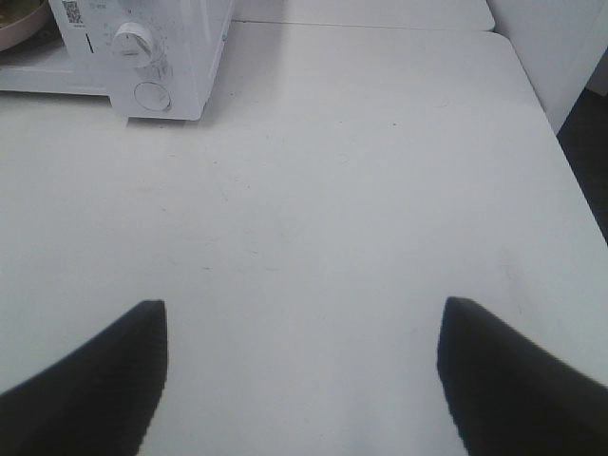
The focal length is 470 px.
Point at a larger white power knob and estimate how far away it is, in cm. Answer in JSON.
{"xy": [136, 47], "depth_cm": 43.4}
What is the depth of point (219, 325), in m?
0.38
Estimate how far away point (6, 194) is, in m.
0.46
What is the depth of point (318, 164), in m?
0.50
